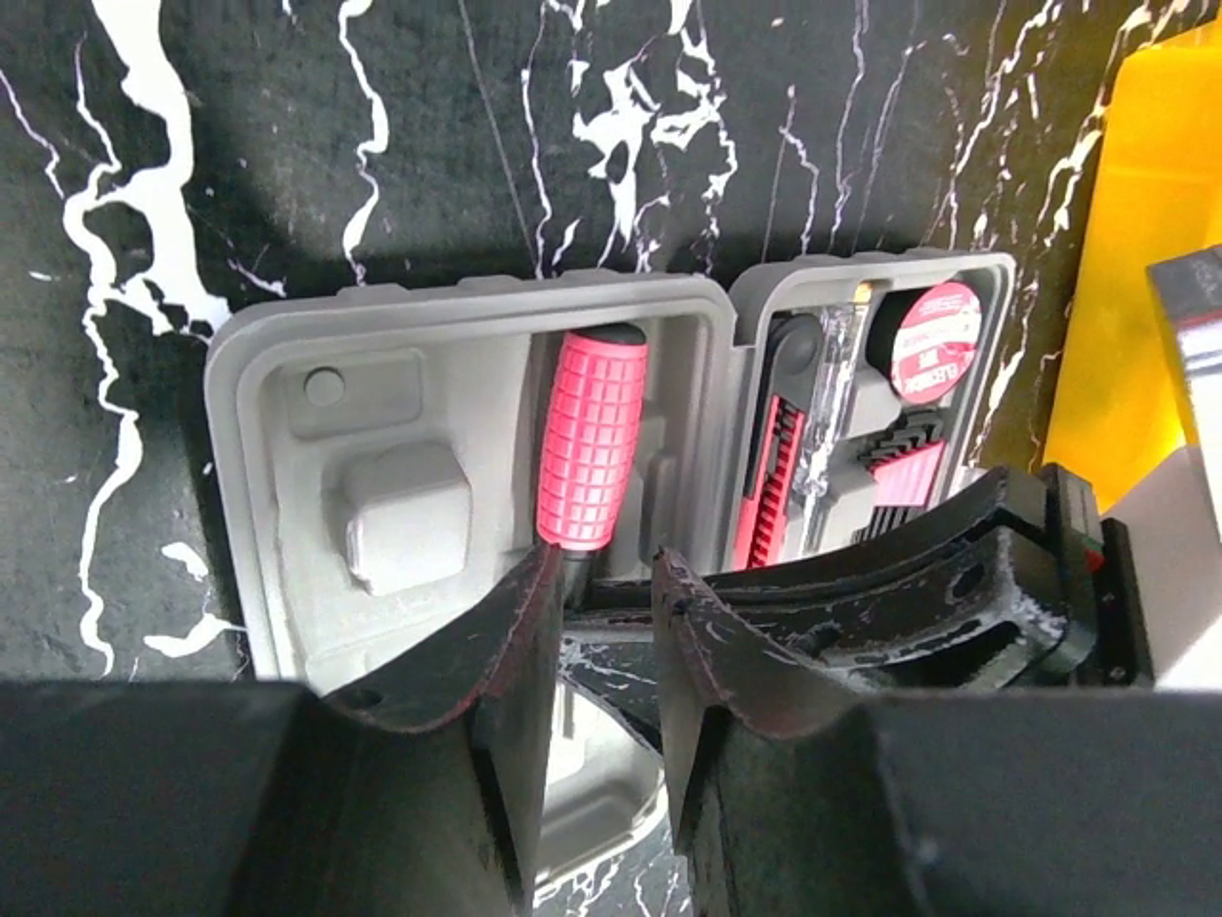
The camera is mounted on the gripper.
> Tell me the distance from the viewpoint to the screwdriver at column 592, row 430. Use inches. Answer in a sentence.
The estimated depth of the screwdriver at column 592, row 430 from the camera is 6.9 inches.
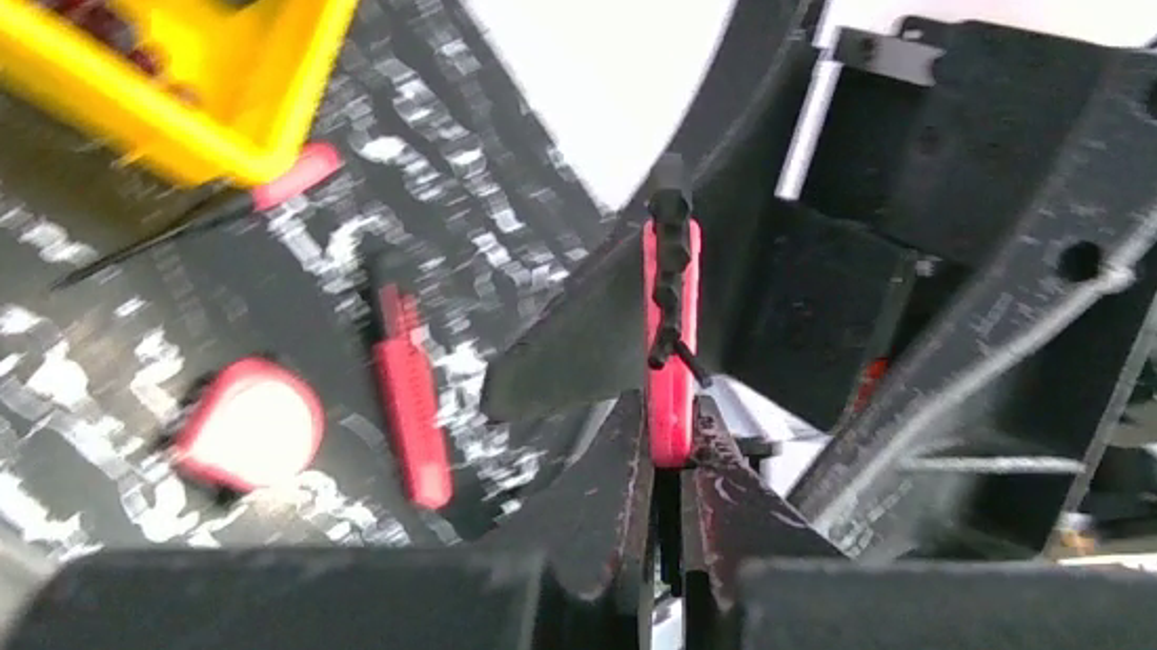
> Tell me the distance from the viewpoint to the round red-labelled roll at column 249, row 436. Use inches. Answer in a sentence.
The estimated depth of the round red-labelled roll at column 249, row 436 from the camera is 15.5 inches.
